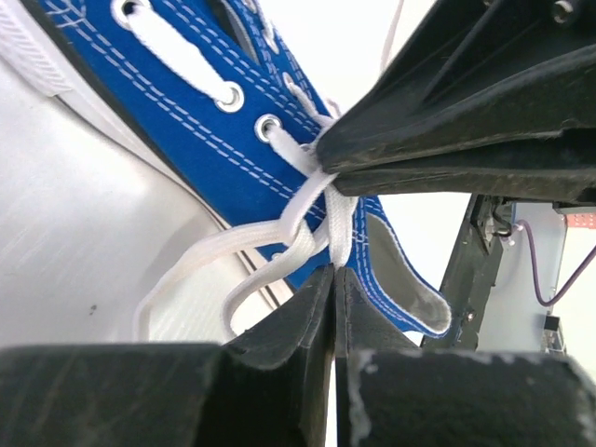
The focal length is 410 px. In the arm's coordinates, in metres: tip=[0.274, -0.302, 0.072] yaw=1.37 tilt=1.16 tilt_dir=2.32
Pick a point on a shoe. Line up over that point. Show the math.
Shoe: pixel (176, 72)
Spot straight below the gripper: (230, 258)
Error right in the picture ~ -0.053 m
Error up in the picture ~ 0.063 m
Picture right, in the arm's axes = (cos(yaw), sin(yaw)) = (cos(1.37), sin(1.37)) = (0.199, 0.980)
Picture up, in the arm's axes = (-sin(yaw), cos(yaw)) = (-0.980, 0.199)
Move = error right * picture right + error up * picture up = -0.053 * (0.199, 0.980) + 0.063 * (-0.980, 0.199) = (-0.072, -0.039) m
New position = tip + move = (0.274, -0.302) + (-0.072, -0.039) = (0.202, -0.341) m
Distance to move = sqrt((-0.072)**2 + (-0.039)**2) = 0.082 m
Lined up to begin with (within 0.02 m)? 0.082 >= 0.02, so no
